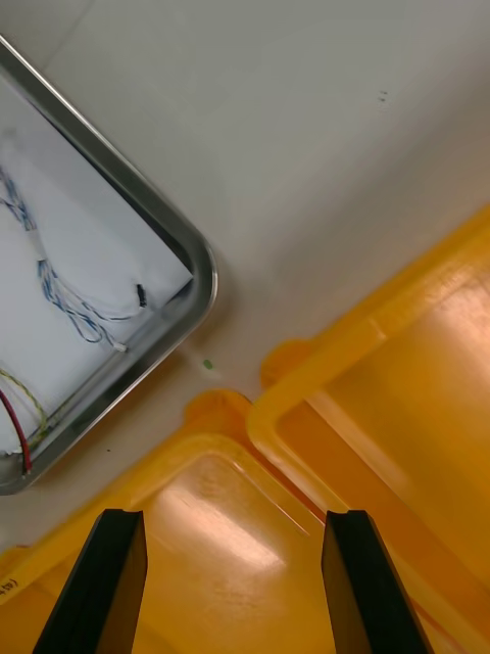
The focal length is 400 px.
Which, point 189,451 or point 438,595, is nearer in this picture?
point 189,451

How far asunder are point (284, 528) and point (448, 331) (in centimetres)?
20.1

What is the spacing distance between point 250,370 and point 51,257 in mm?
151

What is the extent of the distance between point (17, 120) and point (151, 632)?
1.454ft

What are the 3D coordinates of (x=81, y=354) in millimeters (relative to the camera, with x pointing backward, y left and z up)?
(-281, 108, -19)

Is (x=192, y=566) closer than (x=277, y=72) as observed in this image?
No

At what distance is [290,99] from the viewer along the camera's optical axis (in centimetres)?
22.1

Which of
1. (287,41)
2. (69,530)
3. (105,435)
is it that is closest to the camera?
(287,41)

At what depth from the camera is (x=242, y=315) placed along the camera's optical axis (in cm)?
26.7

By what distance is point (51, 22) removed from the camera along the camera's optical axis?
0.705ft

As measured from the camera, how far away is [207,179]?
0.783 feet

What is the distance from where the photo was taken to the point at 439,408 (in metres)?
0.278

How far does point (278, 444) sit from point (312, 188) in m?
0.148

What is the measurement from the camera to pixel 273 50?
213 millimetres

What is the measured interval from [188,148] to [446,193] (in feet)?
0.499

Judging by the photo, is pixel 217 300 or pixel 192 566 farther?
pixel 192 566

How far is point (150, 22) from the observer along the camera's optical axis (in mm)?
212

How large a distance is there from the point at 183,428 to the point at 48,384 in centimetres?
10.4

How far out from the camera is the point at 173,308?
255 millimetres

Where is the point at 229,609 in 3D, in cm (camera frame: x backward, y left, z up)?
(-36.6, 0.7, -26.0)

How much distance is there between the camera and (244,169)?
23.5 cm

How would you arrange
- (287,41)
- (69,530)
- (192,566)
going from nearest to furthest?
(287,41)
(69,530)
(192,566)

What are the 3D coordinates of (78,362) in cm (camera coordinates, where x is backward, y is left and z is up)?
(-28.3, 11.1, -2.5)
